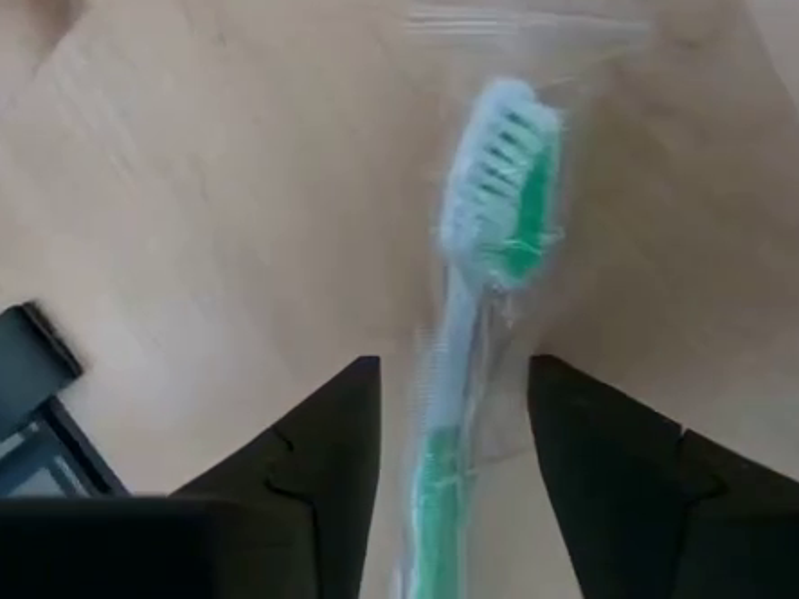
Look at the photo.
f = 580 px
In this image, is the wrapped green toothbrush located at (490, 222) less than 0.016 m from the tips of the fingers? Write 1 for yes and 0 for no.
0
